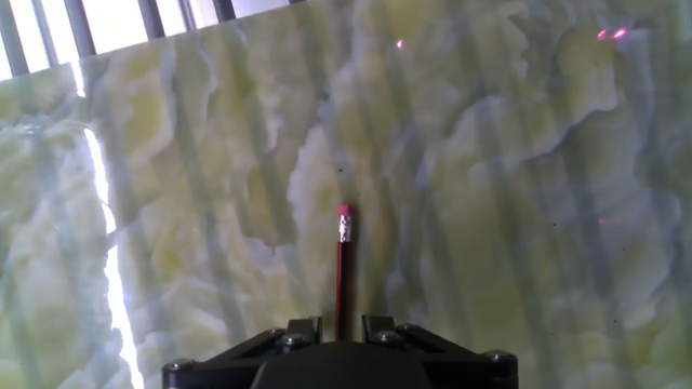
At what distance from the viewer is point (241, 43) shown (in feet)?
0.865

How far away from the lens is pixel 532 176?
0.260 m

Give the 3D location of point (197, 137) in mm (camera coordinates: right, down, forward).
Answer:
(-83, -28, 266)

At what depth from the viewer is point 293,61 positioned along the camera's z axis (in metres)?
0.263

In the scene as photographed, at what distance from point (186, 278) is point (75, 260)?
6.3 centimetres

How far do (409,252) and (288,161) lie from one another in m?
0.082

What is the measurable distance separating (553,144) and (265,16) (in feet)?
0.549

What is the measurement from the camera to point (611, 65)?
25.6 centimetres

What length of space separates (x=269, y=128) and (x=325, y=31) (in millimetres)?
60

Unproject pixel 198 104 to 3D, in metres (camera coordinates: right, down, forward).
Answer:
(-0.082, -0.047, 0.266)

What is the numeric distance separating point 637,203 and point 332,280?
0.166m

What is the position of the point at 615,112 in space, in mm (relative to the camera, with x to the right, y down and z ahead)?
(139, -40, 257)

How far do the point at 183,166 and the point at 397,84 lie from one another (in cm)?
12.5

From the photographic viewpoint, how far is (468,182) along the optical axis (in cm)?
26.2

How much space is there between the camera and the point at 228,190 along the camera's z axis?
267 mm

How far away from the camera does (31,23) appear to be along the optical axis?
269 millimetres

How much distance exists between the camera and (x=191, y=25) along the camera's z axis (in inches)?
10.46

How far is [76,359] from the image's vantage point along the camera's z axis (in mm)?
274
